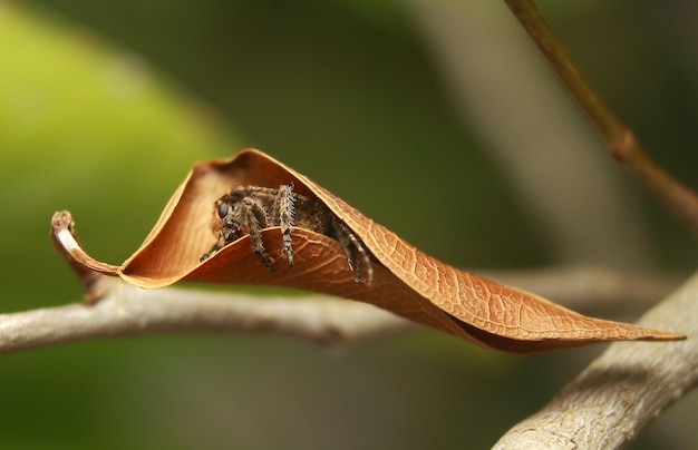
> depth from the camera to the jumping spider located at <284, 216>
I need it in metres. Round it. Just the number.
0.09
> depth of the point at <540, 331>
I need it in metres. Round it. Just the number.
0.09
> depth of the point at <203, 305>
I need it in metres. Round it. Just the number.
0.12
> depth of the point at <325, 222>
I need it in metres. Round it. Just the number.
0.09
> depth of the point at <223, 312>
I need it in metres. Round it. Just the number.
0.12
